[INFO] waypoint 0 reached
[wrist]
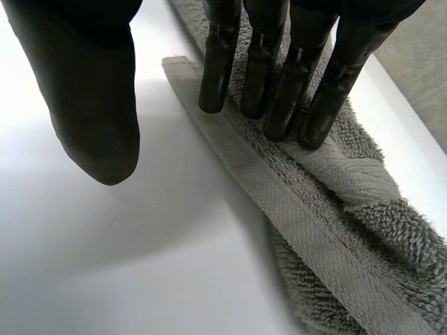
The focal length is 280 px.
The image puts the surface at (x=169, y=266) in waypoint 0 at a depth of 0.164 m.
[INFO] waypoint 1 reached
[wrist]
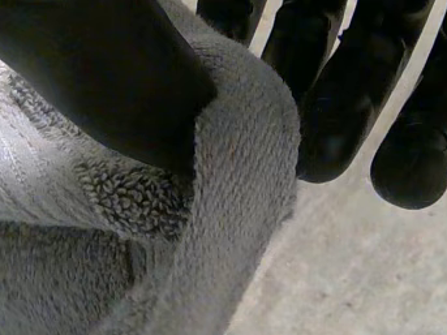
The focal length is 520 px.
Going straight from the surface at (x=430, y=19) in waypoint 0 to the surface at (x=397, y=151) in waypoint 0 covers 0.349 m.
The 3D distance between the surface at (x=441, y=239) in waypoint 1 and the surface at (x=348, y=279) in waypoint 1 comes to 0.133 m.
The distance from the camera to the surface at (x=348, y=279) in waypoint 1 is 0.680 m.
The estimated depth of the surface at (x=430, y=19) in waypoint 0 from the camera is 0.567 m.
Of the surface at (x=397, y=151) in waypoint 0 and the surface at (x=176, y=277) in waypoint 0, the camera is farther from the surface at (x=397, y=151) in waypoint 0.
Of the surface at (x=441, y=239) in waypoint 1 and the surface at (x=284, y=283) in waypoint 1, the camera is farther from the surface at (x=284, y=283) in waypoint 1.
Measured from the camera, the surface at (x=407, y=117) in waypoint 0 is 0.545 m away.
